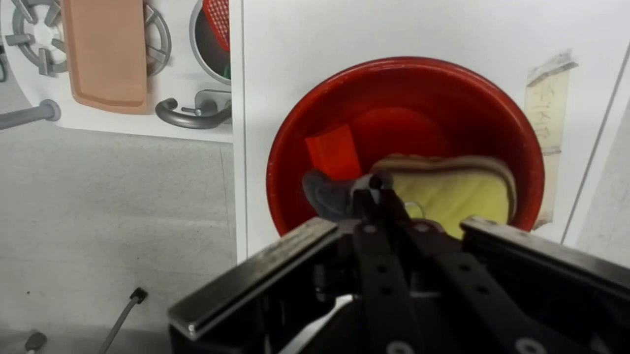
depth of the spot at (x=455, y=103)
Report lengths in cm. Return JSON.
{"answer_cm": 22.0}
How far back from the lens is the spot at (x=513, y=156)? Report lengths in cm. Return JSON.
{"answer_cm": 20.7}
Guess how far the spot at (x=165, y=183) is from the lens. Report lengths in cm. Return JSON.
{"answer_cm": 125.5}
